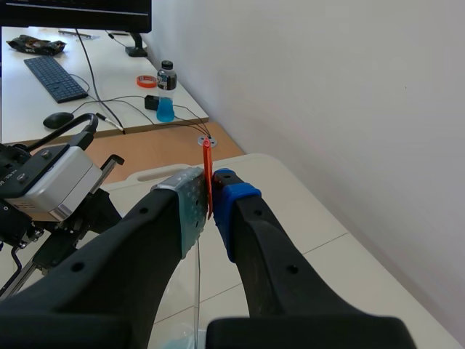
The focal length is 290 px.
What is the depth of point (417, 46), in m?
0.522
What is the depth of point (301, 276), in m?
0.064
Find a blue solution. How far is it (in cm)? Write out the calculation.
Position in the image: (165, 113)
Edge pixels: (165, 97), (165, 121)
Size in the image = 121 − 97 = 24 px
Real size ≈ 9.1 cm
Distance = focal length × real size / size in the image = 290 × 9.1 / 24 = 110.0 cm
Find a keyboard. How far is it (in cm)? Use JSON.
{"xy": [55, 79], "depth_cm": 115.2}
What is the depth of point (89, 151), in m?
0.902
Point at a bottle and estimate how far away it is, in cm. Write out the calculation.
Position in the image: (167, 78)
Edge pixels: (166, 121), (167, 60)
Size in the image = √((167 − 166)² + (121 − 60)²) = 61 px
Real size ≈ 22.9 cm
Distance = focal length × real size / size in the image = 290 × 22.9 / 61 = 108.9 cm
